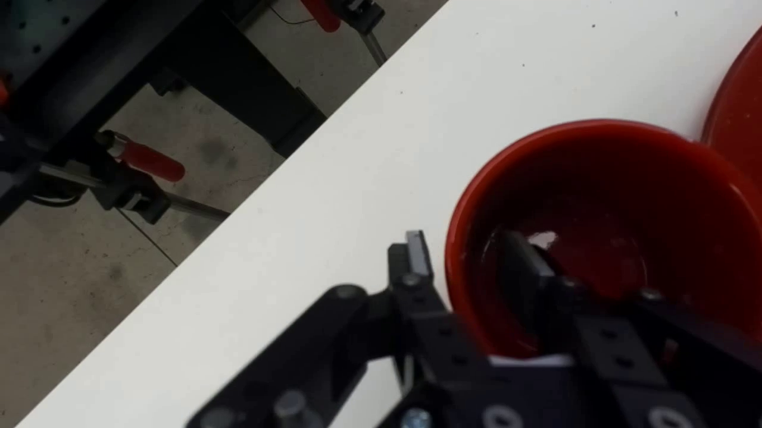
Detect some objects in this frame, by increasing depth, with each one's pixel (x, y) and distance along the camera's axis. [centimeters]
- red plate: [733, 126], 17.8 cm
- black metal table: [68, 66], 27.5 cm
- red handled clamp: [144, 158], 39.6 cm

